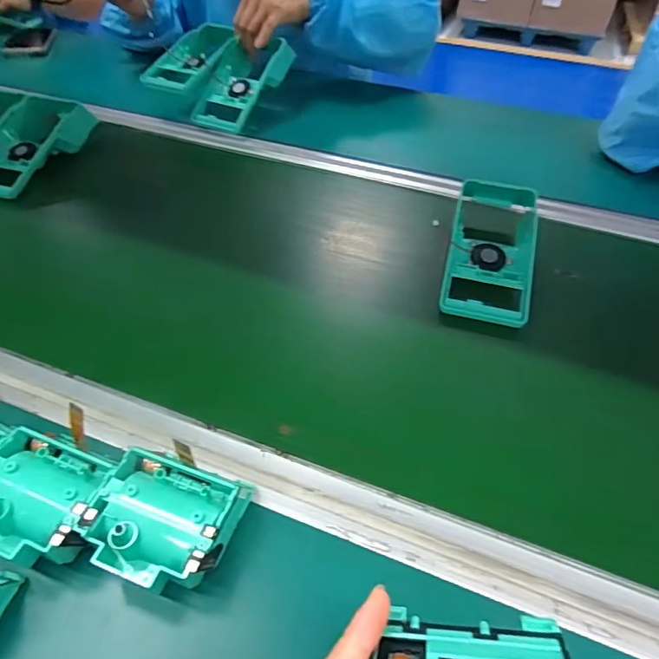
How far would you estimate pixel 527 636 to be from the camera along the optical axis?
185mm

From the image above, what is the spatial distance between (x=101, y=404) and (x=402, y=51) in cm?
71.3

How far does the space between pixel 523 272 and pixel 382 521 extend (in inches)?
11.07

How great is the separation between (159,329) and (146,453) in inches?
25.70

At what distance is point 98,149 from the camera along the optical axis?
695mm

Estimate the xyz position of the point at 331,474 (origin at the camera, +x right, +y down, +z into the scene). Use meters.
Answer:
(0.002, 0.102, 0.337)

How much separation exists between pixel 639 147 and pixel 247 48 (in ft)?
1.887

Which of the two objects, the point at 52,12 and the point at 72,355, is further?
the point at 52,12

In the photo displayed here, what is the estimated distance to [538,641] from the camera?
18.2 cm

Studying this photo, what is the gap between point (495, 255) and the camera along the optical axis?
0.487 meters

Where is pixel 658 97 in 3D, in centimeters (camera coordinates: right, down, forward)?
(42.2, -29.8, 61.8)

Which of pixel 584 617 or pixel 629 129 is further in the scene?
pixel 629 129

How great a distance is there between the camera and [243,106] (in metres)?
0.693

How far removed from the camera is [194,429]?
1.177 ft

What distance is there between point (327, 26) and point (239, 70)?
0.490ft

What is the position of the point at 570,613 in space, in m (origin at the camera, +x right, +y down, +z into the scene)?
(0.139, 0.164, 0.278)

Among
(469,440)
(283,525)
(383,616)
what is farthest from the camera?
(469,440)

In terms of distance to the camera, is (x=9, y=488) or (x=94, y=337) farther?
(x=94, y=337)

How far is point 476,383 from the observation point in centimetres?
91.8

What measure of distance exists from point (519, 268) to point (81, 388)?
0.411 metres

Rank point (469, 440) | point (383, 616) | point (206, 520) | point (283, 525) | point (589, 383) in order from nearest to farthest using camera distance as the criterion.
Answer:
1. point (383, 616)
2. point (206, 520)
3. point (283, 525)
4. point (589, 383)
5. point (469, 440)

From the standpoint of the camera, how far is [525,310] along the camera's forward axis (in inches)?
17.45

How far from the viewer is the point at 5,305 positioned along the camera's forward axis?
0.733 m
